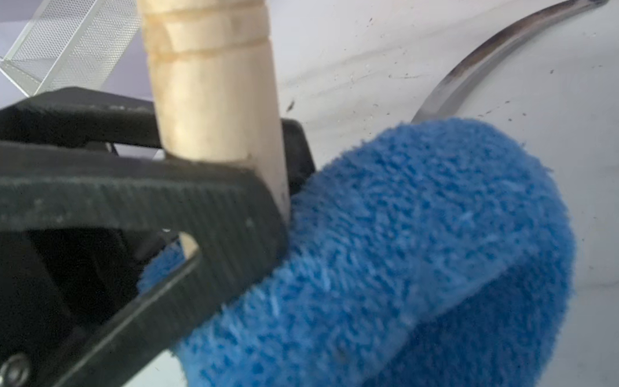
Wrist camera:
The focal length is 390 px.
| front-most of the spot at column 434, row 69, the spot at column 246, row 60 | The spot at column 246, row 60 |
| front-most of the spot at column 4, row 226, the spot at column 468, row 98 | The spot at column 4, row 226 |
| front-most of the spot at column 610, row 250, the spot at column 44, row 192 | The spot at column 44, row 192 |
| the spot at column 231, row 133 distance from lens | 6.5 cm |
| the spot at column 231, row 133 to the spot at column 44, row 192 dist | 3.3 cm |
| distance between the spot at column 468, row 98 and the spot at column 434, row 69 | 4.0 cm |
